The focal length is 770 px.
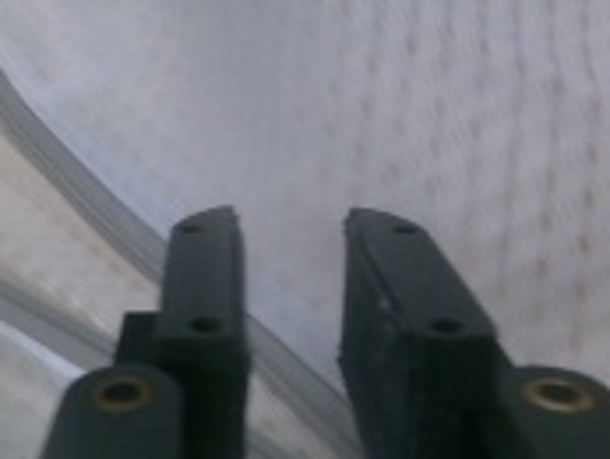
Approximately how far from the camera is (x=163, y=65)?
0.189 metres

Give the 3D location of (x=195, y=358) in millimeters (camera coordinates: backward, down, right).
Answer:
(-79, 13, -11)

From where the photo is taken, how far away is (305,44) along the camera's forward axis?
177 mm

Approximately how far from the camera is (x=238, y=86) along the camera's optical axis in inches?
7.04

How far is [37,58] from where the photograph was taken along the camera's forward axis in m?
0.200

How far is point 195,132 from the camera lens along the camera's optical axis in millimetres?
178

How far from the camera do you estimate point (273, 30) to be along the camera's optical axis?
0.596 feet

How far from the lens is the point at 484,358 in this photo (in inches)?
3.15

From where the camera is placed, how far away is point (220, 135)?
176 mm

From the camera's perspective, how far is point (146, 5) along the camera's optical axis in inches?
7.83
